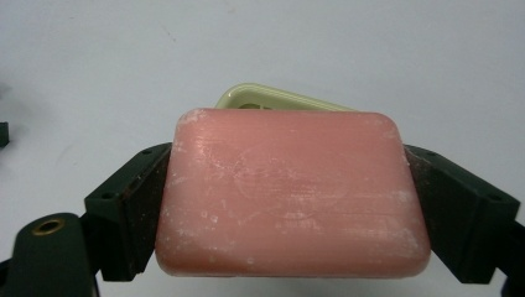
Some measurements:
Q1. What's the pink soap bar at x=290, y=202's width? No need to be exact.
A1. 49 millimeters

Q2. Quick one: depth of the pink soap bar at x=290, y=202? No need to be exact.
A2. 73 millimeters

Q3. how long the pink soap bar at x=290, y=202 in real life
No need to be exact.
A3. 71 millimeters

